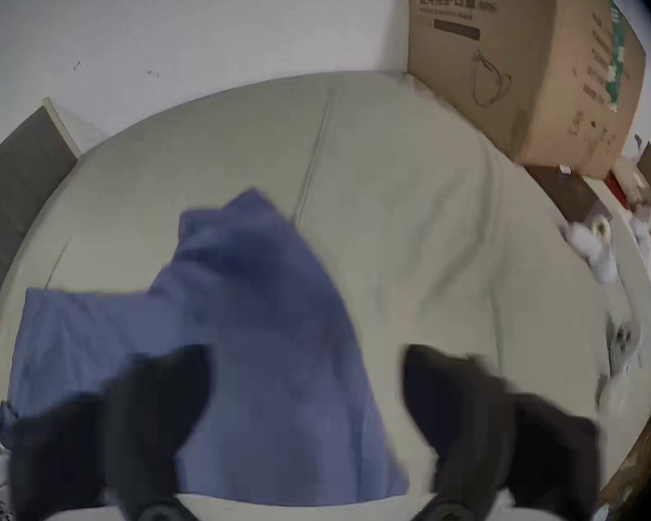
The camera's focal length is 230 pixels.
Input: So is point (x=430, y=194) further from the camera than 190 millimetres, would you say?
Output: Yep.
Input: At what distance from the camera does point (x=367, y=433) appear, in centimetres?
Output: 15.3 centimetres.
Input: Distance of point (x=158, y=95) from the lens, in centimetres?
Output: 57.2 centimetres.
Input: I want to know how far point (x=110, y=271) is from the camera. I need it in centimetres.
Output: 24.3 centimetres.
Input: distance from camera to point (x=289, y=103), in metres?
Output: 0.468 metres.
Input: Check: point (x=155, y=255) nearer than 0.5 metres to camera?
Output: Yep.
